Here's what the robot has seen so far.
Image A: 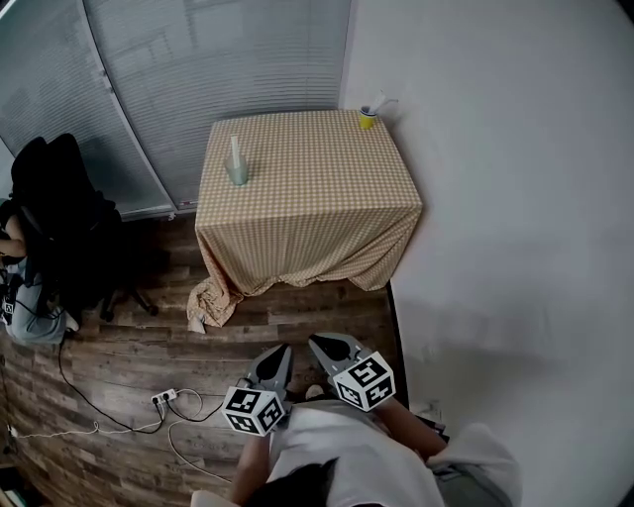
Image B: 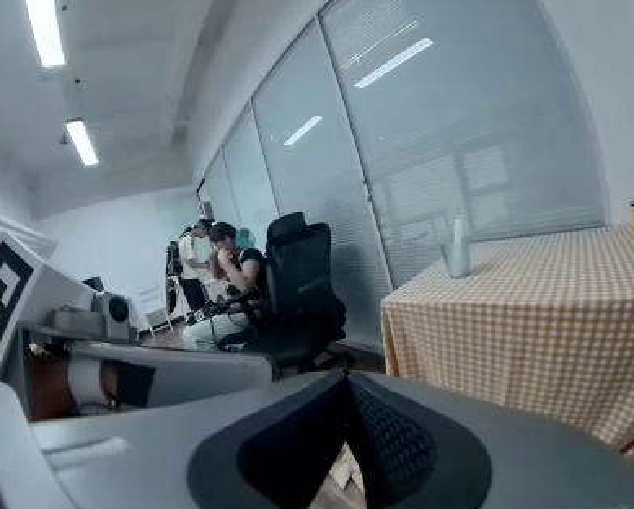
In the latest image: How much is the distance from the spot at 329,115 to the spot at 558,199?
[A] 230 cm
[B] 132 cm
[B]
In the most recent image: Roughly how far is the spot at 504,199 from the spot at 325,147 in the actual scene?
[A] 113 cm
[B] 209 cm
[A]
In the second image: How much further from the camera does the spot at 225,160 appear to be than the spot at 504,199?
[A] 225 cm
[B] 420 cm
[A]
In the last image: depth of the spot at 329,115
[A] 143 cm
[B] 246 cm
[A]
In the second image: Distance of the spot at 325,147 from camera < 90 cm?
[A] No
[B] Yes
[A]
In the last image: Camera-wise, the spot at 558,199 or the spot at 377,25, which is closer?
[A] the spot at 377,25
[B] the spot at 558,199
[B]
